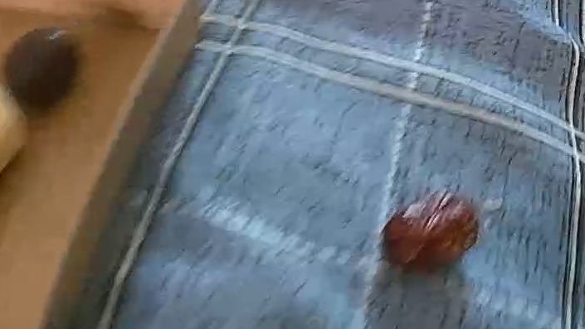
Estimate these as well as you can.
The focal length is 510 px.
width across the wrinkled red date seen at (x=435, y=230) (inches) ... 0.8
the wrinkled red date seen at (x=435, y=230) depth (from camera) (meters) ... 0.147
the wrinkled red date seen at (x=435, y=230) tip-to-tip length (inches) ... 1.2
